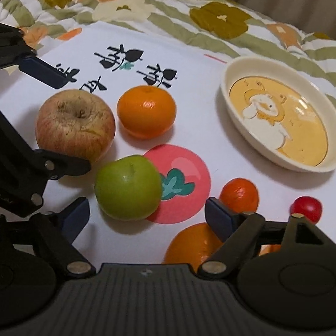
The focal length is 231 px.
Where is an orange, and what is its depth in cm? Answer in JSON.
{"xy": [147, 111], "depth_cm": 21.0}
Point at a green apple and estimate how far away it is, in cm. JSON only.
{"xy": [128, 187], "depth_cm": 15.8}
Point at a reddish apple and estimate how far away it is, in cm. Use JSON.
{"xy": [75, 125], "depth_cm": 16.8}
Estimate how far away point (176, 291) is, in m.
0.048
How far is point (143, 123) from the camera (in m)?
0.211
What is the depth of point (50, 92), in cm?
27.0
